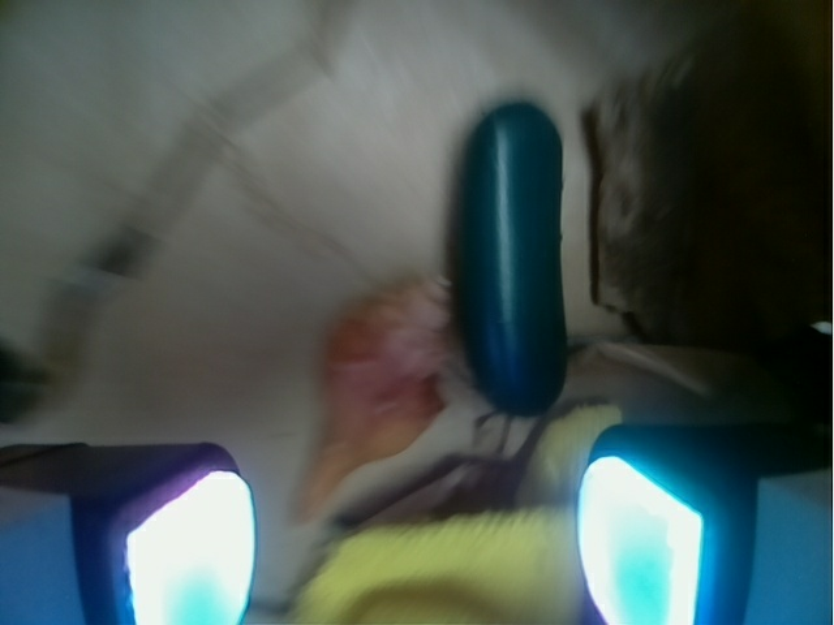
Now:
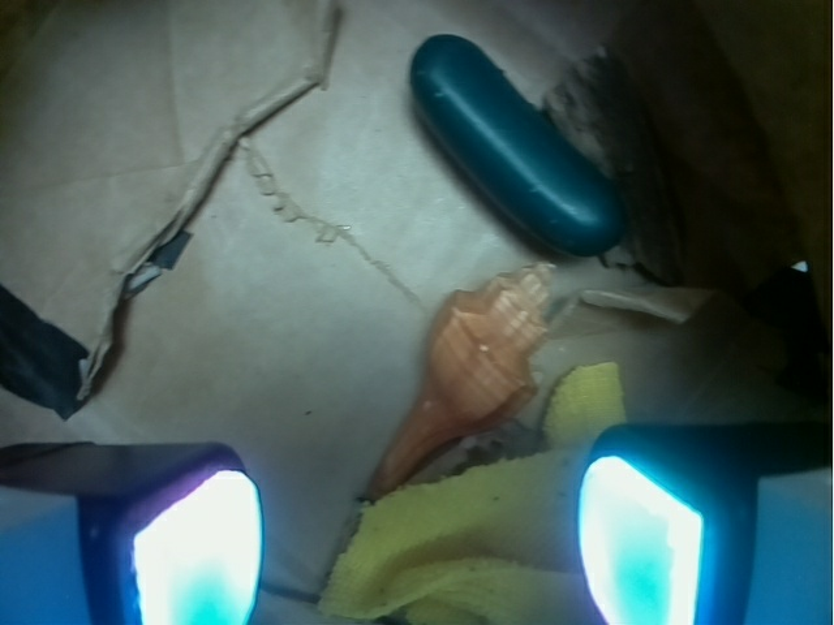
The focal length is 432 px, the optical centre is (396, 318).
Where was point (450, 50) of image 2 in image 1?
moved
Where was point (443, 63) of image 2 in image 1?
moved
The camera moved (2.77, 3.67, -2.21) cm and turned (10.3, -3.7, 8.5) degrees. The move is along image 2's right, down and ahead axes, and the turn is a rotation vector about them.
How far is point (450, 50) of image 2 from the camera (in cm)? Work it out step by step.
Match in image 1: it moved, so can't triangulate
Depth by eye ~ 11.7 cm
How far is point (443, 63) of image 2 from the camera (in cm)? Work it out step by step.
Match in image 1: it moved, so can't triangulate
Depth by eye ~ 11.6 cm
